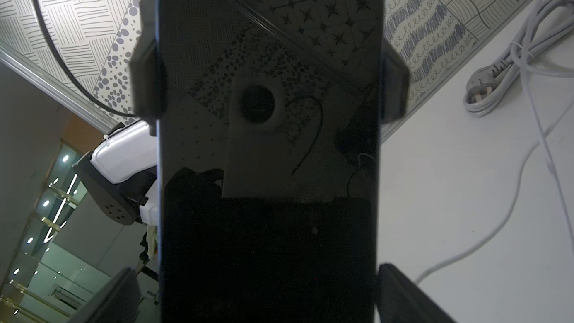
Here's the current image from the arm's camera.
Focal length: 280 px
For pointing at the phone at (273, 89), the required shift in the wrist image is up.
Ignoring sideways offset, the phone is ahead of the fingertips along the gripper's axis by 0.8 in.
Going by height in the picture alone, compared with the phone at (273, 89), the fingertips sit lower.
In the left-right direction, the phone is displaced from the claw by 0.2 in to the right.
